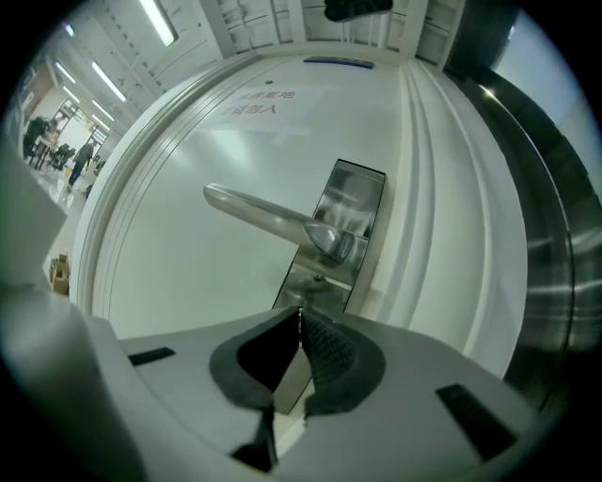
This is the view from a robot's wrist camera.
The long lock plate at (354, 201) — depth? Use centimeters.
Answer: About 15.4 centimeters
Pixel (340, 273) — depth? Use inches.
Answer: About 5.2 inches
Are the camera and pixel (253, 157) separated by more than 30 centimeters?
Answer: No
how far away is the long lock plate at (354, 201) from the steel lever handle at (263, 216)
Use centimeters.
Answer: About 10.6 centimeters
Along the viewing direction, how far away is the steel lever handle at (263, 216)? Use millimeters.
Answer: About 101 millimeters
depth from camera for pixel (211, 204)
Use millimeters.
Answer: About 115 millimeters
